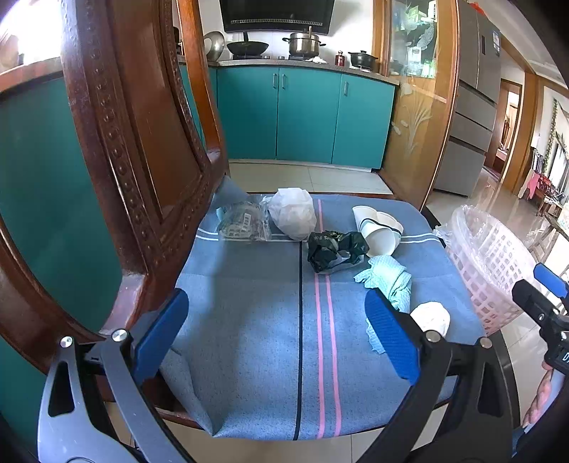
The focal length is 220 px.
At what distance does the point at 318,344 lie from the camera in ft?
0.65

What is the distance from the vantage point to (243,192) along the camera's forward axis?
397 mm

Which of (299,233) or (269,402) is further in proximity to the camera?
(299,233)

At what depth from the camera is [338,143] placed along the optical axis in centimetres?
146.3

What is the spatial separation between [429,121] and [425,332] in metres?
1.33

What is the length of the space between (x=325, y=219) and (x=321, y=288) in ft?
0.45

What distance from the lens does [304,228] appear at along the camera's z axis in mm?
300

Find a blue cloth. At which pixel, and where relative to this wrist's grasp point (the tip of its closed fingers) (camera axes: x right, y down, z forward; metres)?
(256,338), offset (-0.020, 0.077, 0.074)

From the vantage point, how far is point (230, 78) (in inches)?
46.14

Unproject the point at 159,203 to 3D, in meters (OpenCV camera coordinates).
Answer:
(-0.105, -0.024, 0.177)

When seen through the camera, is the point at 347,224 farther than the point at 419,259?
Yes

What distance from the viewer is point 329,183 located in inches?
55.43

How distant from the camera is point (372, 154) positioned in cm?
149.5

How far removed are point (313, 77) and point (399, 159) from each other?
80.0 cm

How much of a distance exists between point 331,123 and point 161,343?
1.58m

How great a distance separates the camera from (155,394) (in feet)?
0.39

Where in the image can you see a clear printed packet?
(243,220)

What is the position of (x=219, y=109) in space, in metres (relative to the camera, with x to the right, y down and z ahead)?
(-0.386, -0.830, 1.312)

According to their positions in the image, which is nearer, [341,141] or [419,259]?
[419,259]
